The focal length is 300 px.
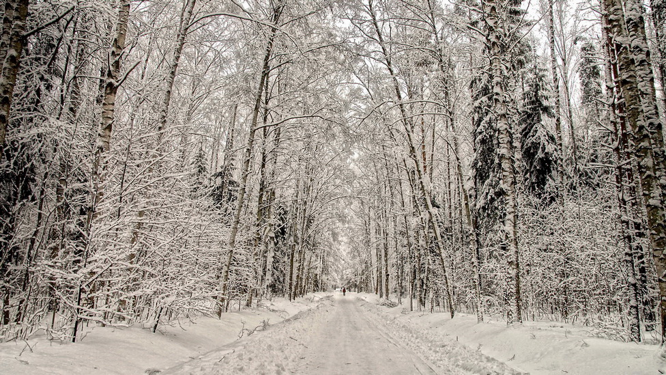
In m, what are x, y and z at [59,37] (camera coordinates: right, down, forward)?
(-4.76, -2.61, 5.25)

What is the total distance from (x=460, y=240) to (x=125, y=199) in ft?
55.6

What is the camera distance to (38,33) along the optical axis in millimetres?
5441

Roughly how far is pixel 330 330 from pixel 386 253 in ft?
47.7

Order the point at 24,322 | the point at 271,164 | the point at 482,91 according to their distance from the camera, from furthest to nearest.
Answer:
the point at 271,164, the point at 482,91, the point at 24,322

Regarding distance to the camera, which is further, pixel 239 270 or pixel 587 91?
pixel 587 91

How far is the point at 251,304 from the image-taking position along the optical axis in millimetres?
16047

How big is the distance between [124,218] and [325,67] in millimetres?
9472

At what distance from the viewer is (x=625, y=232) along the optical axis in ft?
20.0

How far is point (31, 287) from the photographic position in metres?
4.51

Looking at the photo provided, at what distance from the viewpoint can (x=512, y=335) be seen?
6.88m

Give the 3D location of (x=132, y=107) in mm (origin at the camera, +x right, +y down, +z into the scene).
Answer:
(-4608, -1837, 6953)

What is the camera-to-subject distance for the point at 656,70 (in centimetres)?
1127

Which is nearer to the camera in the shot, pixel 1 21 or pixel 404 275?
pixel 1 21

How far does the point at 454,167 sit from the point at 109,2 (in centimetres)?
1916

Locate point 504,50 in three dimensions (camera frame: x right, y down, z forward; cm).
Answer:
(790, -631, 1391)

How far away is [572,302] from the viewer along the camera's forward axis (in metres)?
9.77

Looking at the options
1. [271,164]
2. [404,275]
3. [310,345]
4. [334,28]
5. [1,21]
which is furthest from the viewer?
[404,275]

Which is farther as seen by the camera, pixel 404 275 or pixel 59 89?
pixel 404 275

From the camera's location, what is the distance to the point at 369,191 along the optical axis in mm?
23109

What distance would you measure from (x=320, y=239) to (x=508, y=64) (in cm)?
2681

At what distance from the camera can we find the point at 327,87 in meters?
12.8

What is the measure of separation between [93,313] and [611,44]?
1150 cm
